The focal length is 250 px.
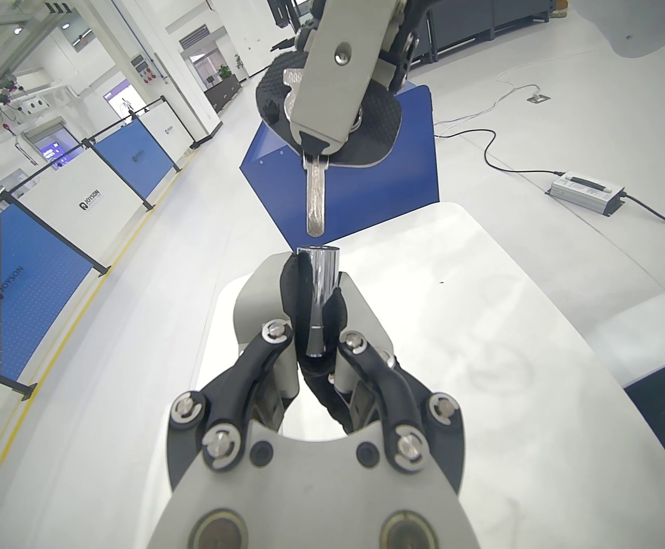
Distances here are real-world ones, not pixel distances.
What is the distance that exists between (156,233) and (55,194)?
44.06 inches

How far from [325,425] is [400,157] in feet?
1.719

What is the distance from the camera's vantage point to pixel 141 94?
14.340 feet

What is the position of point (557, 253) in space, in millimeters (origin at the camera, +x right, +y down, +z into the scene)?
(997, -105, 982)

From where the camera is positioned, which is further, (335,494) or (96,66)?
(96,66)

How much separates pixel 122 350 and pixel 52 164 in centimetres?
285.9

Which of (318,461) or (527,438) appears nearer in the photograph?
(318,461)

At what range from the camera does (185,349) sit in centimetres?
147.4

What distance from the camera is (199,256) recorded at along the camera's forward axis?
2171 mm

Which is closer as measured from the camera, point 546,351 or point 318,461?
point 318,461

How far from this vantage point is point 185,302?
1786 mm

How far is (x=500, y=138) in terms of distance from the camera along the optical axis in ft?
5.343

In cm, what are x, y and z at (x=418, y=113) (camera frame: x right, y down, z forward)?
(19.4, -32.0, 46.9)

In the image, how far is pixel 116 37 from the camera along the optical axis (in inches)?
144.34

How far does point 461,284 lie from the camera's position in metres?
0.396

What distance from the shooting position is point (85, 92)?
4026mm

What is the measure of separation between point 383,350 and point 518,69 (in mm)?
3555

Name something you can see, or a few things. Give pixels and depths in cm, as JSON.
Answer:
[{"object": "lock", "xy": [315, 325], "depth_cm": 10.8}, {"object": "key", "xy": [315, 203], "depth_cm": 10.7}]
